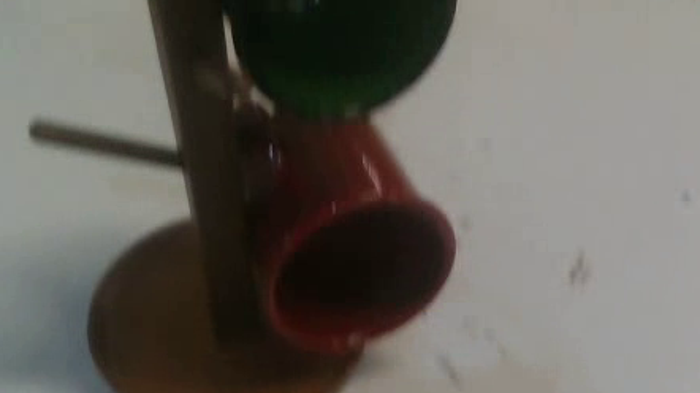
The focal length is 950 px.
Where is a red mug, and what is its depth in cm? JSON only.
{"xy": [353, 255], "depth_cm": 53.3}
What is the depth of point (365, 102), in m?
0.391
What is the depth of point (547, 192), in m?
0.637
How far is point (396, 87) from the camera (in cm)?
39.3
